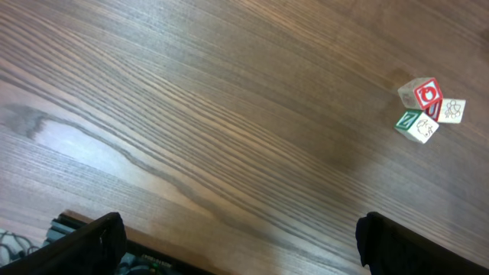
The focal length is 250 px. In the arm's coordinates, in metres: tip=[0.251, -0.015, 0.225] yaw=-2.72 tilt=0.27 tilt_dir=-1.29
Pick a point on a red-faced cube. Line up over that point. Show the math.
Red-faced cube: pixel (420, 94)
Where the gripper would land: (237, 129)
Error right in the image ~ 0.223 m
Error up in the image ~ 0.050 m
Image right, in the arm's axes = (cos(yaw), sin(yaw)) = (cos(-2.72), sin(-2.72)) = (-0.912, -0.409)
Image up, in the arm's axes = (-sin(yaw), cos(yaw)) = (0.409, -0.912)
Move = error right * image right + error up * image up = 0.223 * (-0.912, -0.409) + 0.050 * (0.409, -0.912) = (-0.183, -0.137) m
New position = tip + move = (0.251, -0.015) + (-0.183, -0.137) = (0.068, -0.152) m
Length of the move = sqrt((-0.183)**2 + (-0.137)**2) = 0.229 m
Already lined up (within 0.02 m)? 0.229 >= 0.02, so no
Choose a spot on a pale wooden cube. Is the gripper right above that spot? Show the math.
Pale wooden cube: pixel (416, 126)
Where the gripper would land: (237, 129)
Error right in the image ~ 0.224 m
Error up in the image ~ 0.010 m
Image right, in the arm's axes = (cos(yaw), sin(yaw)) = (cos(-2.72), sin(-2.72)) = (-0.912, -0.409)
Image up, in the arm's axes = (-sin(yaw), cos(yaw)) = (0.409, -0.912)
Move = error right * image right + error up * image up = 0.224 * (-0.912, -0.409) + 0.010 * (0.409, -0.912) = (-0.200, -0.101) m
New position = tip + move = (0.251, -0.015) + (-0.200, -0.101) = (0.051, -0.116) m
Length of the move = sqrt((-0.200)**2 + (-0.101)**2) = 0.224 m
Lined up (within 0.02 m)? 0.224 >= 0.02, so no
